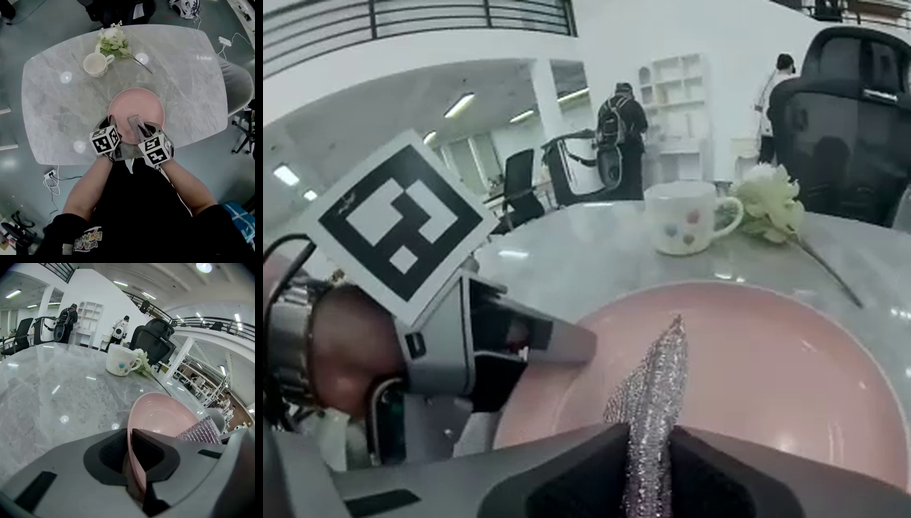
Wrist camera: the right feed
- How far back from the lens is the scrubber near (651, 420)?
- That's 86 mm.
- So how far is the scrubber near (651, 420) from pixel (669, 249)?
- Straight line: 282 mm.
- What's the distance to pixel (563, 168) from the camera position?
- The depth is 3532 mm.
